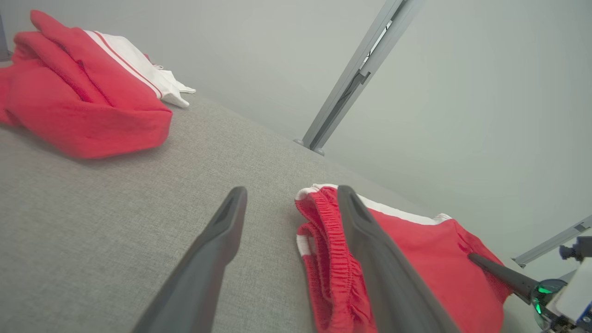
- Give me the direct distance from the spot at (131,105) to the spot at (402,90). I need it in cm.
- 59.7cm
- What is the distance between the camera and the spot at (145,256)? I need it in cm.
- 15.1cm
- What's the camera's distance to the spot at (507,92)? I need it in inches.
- 22.5in
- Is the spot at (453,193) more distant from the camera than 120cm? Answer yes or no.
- no
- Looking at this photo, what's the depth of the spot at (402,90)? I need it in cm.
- 59.5cm
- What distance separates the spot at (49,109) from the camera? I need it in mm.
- 159mm
